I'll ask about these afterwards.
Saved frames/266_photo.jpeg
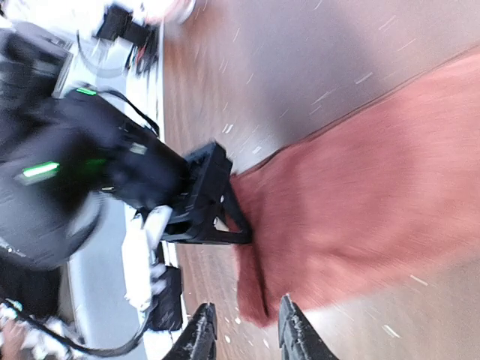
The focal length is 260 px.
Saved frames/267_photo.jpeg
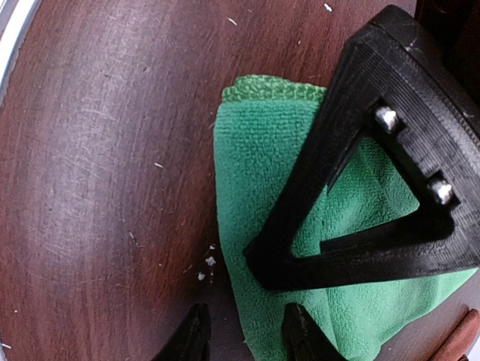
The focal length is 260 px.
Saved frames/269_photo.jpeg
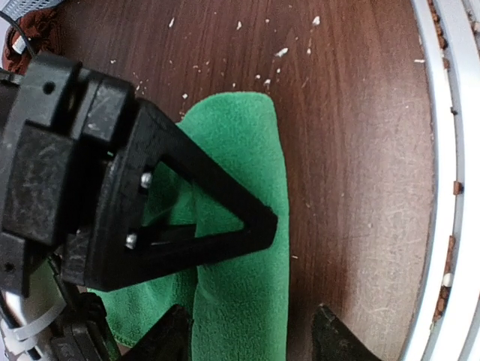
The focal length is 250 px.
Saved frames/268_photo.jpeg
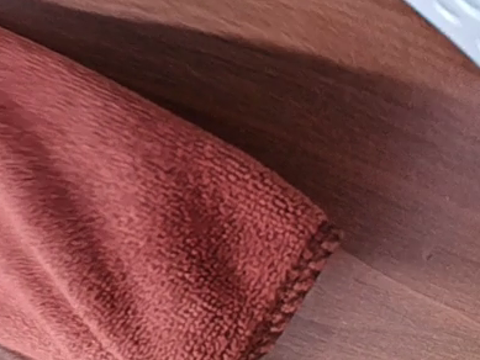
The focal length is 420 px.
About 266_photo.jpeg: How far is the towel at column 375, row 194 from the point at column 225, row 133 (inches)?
7.4 inches

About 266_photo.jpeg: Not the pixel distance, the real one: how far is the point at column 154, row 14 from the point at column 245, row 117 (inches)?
15.4 inches

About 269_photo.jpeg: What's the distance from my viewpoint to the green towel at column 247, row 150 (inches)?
4.8 inches

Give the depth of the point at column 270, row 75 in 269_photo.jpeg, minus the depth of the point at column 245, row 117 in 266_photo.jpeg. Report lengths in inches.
-6.0 inches

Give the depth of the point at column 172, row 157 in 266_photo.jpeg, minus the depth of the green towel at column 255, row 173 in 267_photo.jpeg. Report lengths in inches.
4.2 inches

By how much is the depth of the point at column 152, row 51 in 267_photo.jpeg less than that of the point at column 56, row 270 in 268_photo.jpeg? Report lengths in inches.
1.3 inches

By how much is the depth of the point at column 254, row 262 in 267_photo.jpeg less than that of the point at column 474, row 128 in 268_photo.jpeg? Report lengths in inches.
1.4 inches

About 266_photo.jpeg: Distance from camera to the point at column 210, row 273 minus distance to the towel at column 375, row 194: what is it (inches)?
3.7 inches

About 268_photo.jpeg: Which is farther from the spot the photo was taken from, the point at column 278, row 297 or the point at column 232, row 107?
The point at column 232, row 107

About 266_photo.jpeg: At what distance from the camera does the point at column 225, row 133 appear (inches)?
12.2 inches

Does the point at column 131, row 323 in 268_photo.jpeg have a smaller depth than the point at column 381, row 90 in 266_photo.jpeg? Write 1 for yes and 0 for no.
1

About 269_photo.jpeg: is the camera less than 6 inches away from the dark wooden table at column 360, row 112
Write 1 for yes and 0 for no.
1

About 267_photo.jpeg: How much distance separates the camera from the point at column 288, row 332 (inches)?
3.3 inches

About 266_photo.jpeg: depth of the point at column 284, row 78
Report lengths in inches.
10.6 inches

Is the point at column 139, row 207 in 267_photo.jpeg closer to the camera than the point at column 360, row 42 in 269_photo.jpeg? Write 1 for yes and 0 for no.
1

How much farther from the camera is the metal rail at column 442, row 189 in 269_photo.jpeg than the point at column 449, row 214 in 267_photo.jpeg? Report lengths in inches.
2.5 inches

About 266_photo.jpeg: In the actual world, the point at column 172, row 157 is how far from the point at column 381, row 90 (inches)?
7.6 inches

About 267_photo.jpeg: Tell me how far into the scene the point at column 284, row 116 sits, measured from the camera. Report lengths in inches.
2.7 inches

